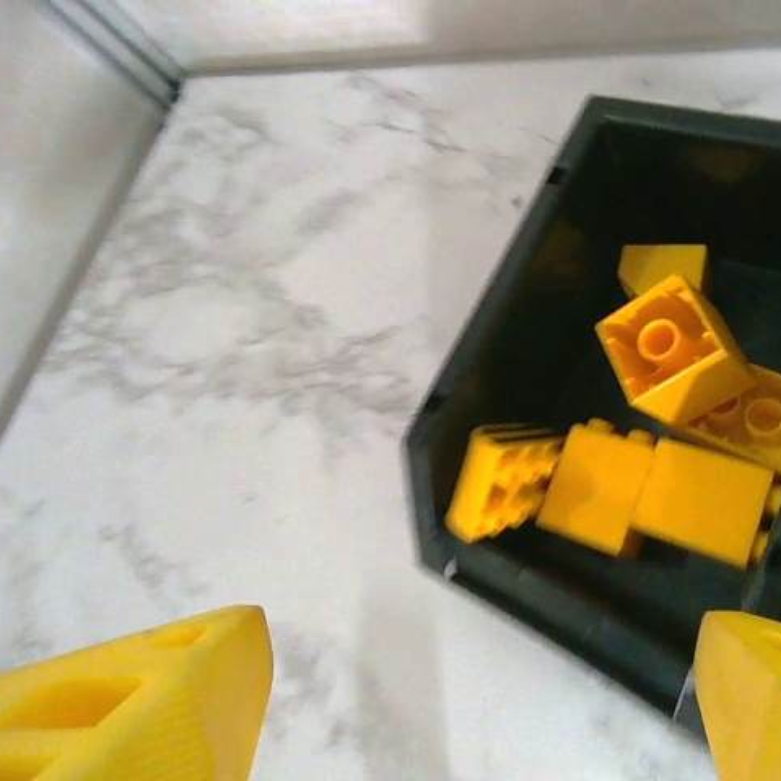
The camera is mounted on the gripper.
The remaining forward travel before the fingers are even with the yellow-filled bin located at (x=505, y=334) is 5.4 inches.
